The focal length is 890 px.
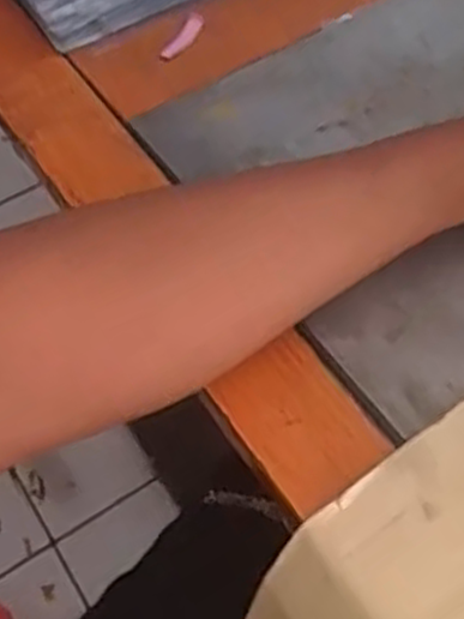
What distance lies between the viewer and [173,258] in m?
0.358

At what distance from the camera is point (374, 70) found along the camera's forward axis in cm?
49.1

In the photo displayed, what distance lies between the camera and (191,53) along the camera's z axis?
0.522m

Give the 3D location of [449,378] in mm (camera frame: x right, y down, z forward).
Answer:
(94, 30, 379)

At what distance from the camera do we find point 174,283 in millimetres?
357

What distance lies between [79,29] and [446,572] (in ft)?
1.204

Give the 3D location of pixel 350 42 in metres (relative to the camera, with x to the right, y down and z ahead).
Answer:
(0.069, -0.155, 0.506)

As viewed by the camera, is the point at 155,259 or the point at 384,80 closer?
the point at 155,259

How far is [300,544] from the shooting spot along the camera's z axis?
34.9 centimetres

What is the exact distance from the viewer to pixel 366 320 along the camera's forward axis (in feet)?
1.290

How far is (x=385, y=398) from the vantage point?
1.240 feet

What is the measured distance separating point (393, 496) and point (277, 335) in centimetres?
8.6

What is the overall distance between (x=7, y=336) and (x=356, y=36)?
0.940 ft

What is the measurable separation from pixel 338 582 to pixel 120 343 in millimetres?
124

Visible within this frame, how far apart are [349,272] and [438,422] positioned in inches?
2.94

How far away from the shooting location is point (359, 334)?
39.1 centimetres

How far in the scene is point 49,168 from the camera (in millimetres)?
483

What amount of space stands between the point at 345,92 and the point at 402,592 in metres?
0.271

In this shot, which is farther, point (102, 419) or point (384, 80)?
point (384, 80)

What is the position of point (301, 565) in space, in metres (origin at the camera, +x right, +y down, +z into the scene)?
(0.027, 0.099, 0.348)
